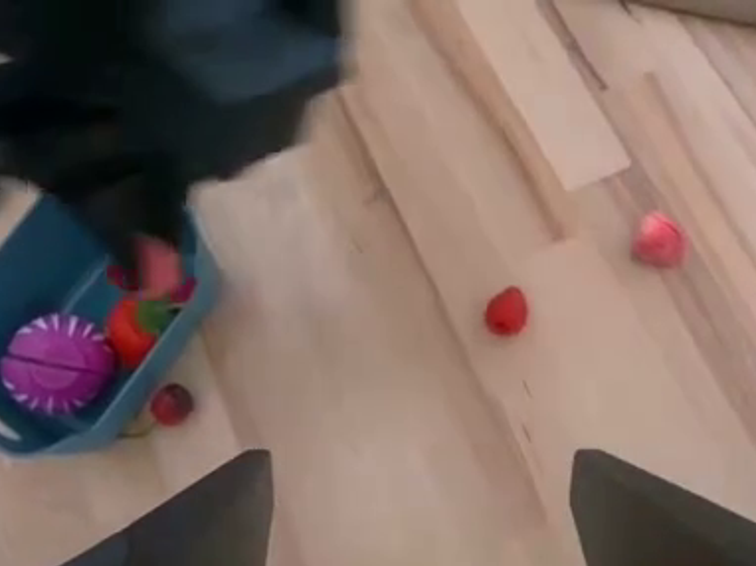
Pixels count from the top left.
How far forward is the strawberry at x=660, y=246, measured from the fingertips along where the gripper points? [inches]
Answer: It's 9.7 in.
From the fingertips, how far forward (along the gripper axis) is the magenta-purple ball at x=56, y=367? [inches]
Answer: It's 8.9 in.
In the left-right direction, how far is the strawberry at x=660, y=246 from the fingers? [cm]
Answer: 14.3 cm to the right, roughly.
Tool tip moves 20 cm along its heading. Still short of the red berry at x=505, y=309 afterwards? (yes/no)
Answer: Yes.
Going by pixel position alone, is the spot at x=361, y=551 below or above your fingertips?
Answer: The spot at x=361, y=551 appears below the fingertips in the frame.
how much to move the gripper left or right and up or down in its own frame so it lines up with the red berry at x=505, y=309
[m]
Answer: The sideways and vertical offset from the gripper's axis to the red berry at x=505, y=309 is 0.061 m to the right and 0.040 m down.
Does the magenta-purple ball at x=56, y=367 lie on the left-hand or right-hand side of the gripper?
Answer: Confirmed: left.
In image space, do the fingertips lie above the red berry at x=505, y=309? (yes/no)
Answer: No.
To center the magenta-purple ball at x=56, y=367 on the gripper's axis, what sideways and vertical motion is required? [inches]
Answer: Shift 7.1 in to the left and 2.7 in down.
